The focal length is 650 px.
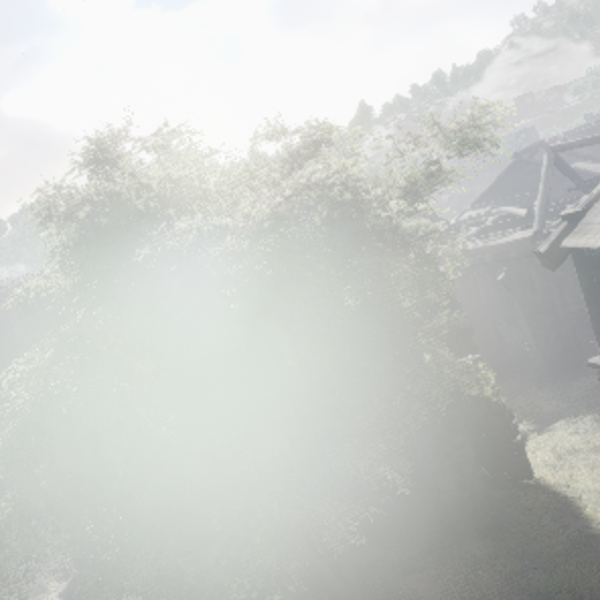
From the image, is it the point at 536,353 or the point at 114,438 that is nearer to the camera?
the point at 114,438

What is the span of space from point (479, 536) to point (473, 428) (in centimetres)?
362

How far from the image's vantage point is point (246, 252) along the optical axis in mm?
8689

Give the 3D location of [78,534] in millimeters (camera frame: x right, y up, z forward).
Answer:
(-3204, -3248, 9300)

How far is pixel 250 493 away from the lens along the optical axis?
373 inches

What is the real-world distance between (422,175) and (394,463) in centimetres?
537

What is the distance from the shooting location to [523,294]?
30.1 meters

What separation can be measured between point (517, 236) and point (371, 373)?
21.7m

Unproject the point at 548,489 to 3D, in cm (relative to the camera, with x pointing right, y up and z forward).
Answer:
(643, -489, 1972)

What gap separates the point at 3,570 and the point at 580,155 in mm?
46790

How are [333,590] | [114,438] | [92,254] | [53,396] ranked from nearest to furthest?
[114,438], [92,254], [53,396], [333,590]

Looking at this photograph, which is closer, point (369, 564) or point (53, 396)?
point (53, 396)

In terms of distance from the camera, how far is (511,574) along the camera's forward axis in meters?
16.0

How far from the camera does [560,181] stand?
44237 mm

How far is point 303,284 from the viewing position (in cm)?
1011

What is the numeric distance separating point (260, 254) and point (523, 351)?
88.6 ft

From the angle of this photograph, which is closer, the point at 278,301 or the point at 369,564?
the point at 278,301

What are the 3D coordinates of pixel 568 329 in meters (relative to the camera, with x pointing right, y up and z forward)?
(10.70, -0.90, 29.28)

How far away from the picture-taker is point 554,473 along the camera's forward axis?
837 inches

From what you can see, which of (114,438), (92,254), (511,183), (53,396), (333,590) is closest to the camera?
(114,438)

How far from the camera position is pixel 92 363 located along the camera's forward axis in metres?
8.67

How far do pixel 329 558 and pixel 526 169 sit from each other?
3360 cm

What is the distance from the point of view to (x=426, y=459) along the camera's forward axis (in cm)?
1813
